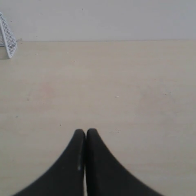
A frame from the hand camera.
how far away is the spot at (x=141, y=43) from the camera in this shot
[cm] approx. 66.3 cm
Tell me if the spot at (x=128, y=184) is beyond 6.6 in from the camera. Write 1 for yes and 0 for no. 0
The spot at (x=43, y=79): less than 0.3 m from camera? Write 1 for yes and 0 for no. 0
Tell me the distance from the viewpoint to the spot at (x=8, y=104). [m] approx. 0.410 m
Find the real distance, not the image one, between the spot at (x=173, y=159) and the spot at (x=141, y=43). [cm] approx. 43.9 cm
